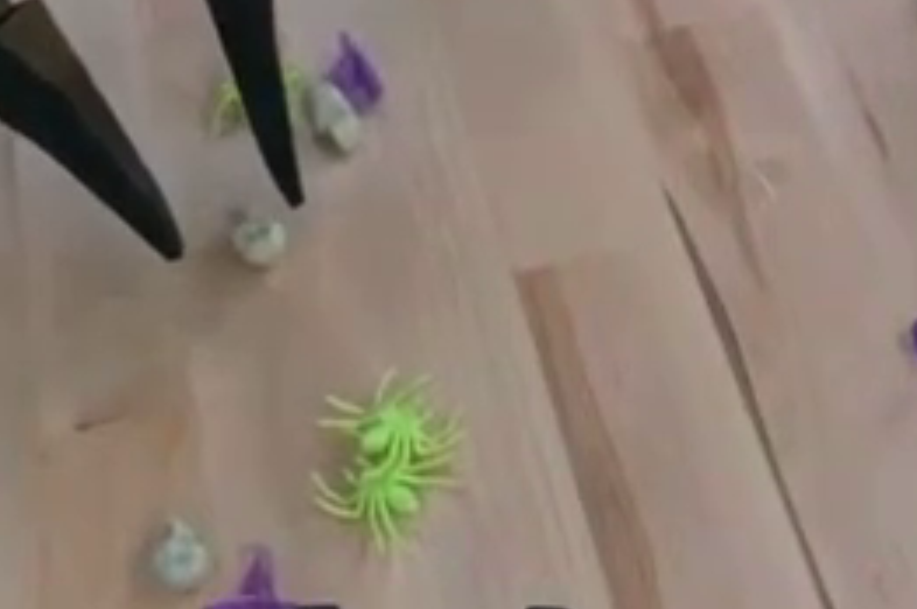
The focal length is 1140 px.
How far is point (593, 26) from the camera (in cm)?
31.9
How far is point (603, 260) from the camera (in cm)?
29.0
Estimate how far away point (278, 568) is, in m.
0.274
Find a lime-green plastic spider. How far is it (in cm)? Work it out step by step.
Position in the image: (397, 428)
Edges: (335, 410), (457, 427)
Apparent span = sqrt((457 - 335)**2 + (427 - 410)**2) = 123 px
Physical span ~ 3.1 cm
Depth = focal length * physical span / apparent span = 1140 * 3.1 / 123 = 28.7 cm
